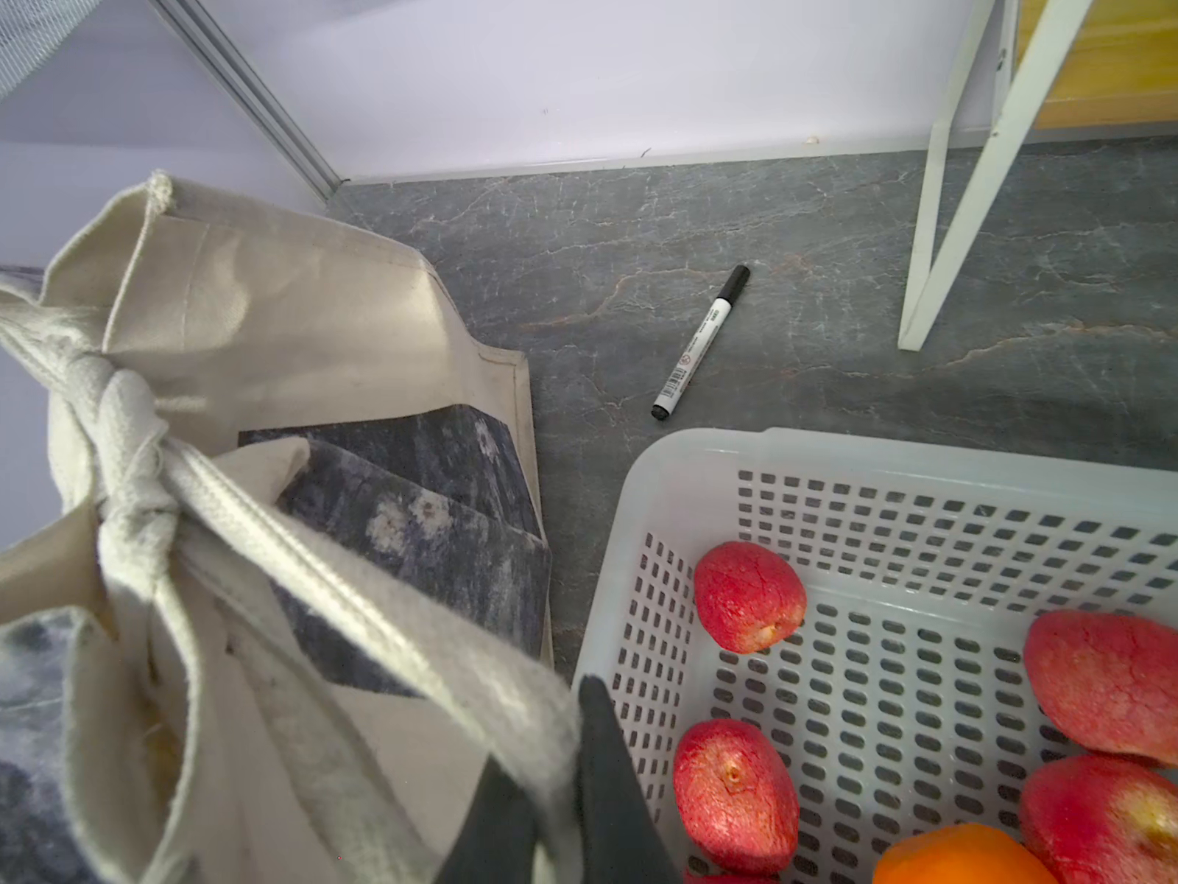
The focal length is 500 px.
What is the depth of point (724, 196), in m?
0.45
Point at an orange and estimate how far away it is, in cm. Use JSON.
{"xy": [962, 854], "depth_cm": 18.4}
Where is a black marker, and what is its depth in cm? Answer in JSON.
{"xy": [736, 281], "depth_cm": 39.2}
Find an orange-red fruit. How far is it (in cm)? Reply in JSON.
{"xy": [1129, 686], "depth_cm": 18.7}
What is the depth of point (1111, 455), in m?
0.27
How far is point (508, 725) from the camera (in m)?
0.07
